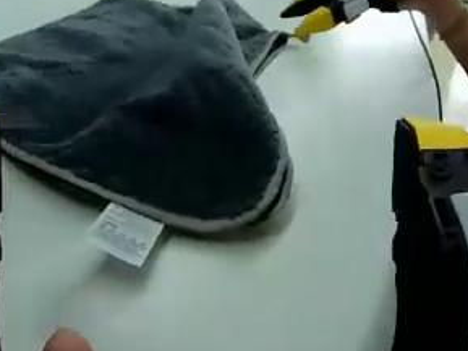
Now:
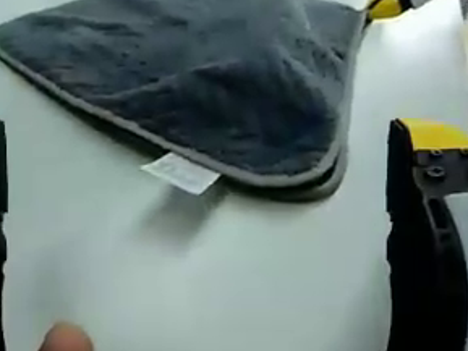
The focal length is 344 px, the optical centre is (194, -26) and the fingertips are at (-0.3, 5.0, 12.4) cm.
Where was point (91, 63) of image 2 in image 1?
[28, 106]
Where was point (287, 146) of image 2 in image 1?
[227, 185]
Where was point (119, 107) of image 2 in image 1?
[53, 154]
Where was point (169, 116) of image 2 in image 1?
[106, 162]
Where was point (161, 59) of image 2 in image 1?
[100, 99]
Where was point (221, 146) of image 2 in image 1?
[161, 192]
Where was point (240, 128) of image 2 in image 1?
[179, 170]
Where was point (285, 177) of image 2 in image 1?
[228, 220]
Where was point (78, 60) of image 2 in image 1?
[16, 103]
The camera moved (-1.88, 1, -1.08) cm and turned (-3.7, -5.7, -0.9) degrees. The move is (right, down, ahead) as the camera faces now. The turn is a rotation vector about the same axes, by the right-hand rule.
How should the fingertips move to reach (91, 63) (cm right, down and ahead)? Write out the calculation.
In image 1: (28, 106)
Lens distortion: too large to triangulate
Estimated depth ≈ 25.6 cm
Right of the camera ≈ -8.1 cm
Down from the camera ≈ 7.1 cm
From the fingertips = (right, down, depth) - fingertips = (-8.1, 7.1, 25.6) - (-0.3, 5.0, 12.4) = (-7.8, 2.1, 13.2) cm
Between the fingers? no
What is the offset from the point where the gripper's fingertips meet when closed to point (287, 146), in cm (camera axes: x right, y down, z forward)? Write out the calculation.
In image 1: (227, 185)
Lens distortion: too large to triangulate
Estimated depth ≈ 17.8 cm
Right of the camera ≈ 5.5 cm
Down from the camera ≈ 10.1 cm
From the fingertips = (right, down, depth) - fingertips = (5.5, 10.1, 17.8) - (-0.3, 5.0, 12.4) = (5.8, 5.1, 5.4) cm
Between the fingers? no
